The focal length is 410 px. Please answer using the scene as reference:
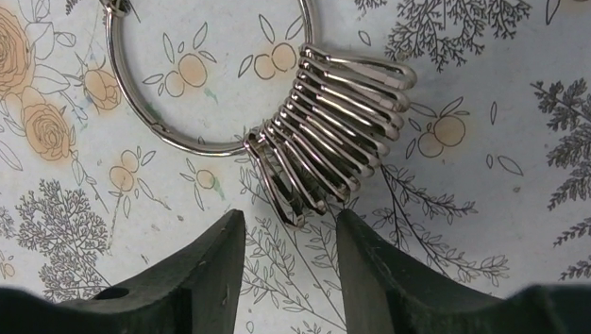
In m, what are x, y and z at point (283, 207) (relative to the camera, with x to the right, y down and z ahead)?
(-0.005, 0.015, 0.157)

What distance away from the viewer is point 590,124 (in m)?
0.121

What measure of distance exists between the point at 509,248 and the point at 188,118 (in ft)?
0.413

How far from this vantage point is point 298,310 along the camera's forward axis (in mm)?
170

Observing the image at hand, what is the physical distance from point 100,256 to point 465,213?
0.538 ft

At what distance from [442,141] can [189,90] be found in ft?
0.310

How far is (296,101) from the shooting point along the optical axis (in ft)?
0.469

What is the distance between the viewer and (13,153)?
19.3cm

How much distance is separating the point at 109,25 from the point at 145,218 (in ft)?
0.268

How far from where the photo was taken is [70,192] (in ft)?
0.621

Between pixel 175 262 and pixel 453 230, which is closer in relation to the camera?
pixel 175 262

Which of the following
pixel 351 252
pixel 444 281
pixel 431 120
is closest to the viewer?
pixel 444 281

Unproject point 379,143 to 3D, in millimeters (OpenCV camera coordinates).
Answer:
(28, -8, 137)

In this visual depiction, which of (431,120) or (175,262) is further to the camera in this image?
(431,120)

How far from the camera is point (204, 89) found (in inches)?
6.09

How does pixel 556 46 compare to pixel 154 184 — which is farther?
pixel 154 184

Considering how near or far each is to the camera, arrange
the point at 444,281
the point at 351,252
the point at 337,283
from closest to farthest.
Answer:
the point at 444,281 → the point at 351,252 → the point at 337,283

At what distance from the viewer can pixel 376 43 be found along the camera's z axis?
0.435 feet

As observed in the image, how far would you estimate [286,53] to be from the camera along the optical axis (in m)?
0.142

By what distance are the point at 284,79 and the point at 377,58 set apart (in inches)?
1.30

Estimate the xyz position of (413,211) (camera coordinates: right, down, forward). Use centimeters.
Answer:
(4.2, 1.6, 14.4)

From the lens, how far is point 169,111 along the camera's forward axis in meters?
0.162

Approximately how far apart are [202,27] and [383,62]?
6.7 cm
